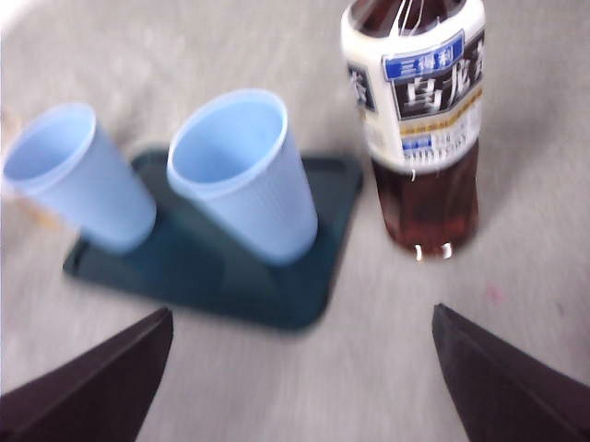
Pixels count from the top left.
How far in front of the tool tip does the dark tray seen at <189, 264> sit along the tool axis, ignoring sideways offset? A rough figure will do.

22 cm

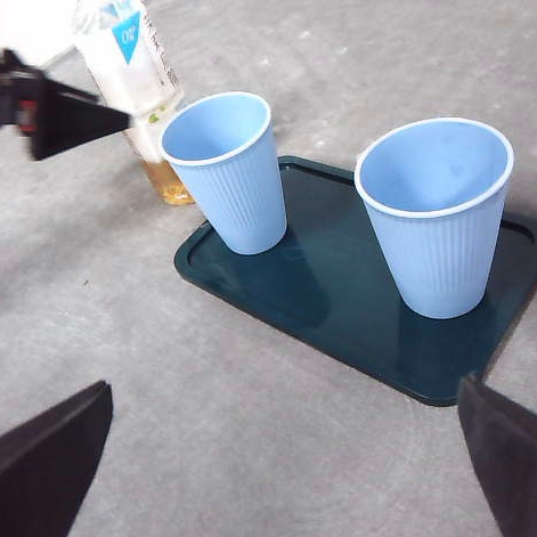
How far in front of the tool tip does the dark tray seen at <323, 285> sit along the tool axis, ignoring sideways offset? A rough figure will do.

25 cm

